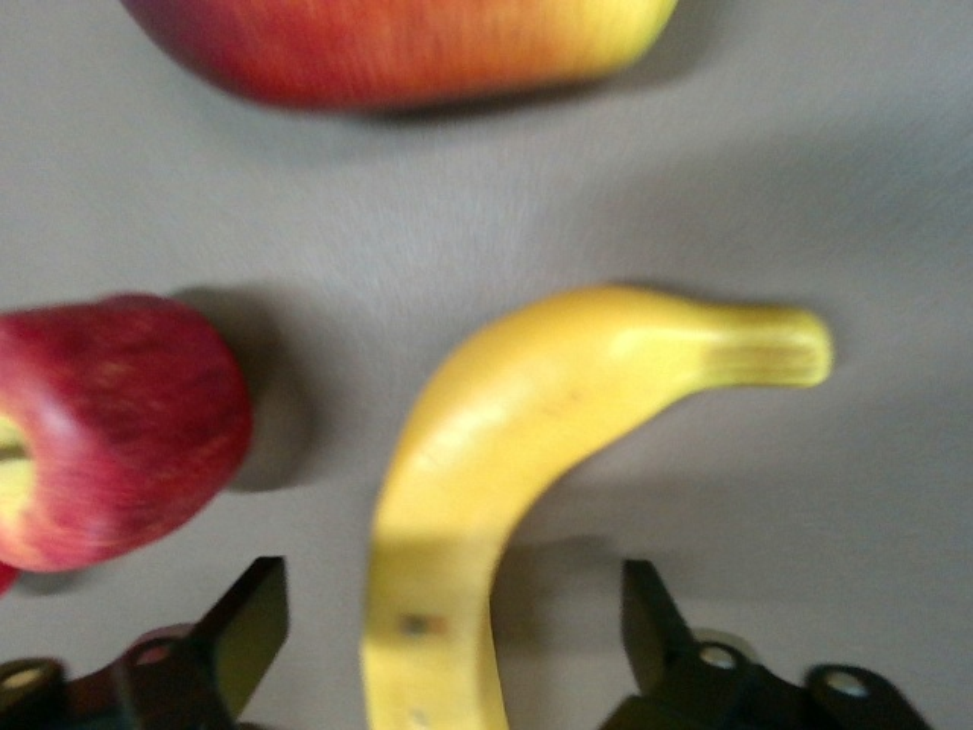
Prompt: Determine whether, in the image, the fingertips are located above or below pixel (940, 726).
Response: above

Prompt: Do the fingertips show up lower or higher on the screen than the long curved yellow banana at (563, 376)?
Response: lower

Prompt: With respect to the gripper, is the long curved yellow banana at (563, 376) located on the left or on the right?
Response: right

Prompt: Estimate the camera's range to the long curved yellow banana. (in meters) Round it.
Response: approx. 0.12 metres

